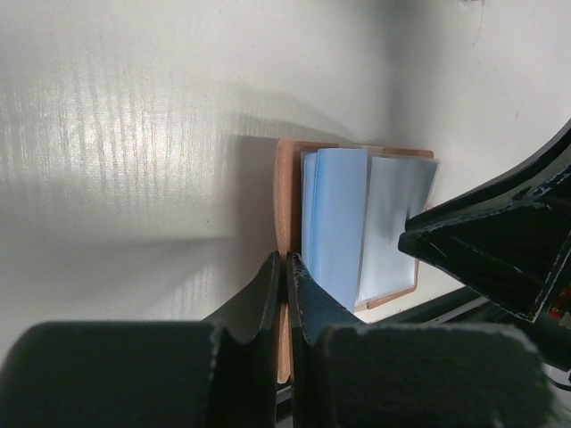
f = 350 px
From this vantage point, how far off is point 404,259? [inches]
9.0 inches from the camera.
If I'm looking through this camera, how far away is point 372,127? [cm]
Its depth is about 20.6 centimetres.
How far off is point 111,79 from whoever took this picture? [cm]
I'd estimate 11.8 centimetres.
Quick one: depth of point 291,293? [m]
0.101 metres or so.
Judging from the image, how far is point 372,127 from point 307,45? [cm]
6.3 centimetres or so.
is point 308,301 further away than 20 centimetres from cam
No.
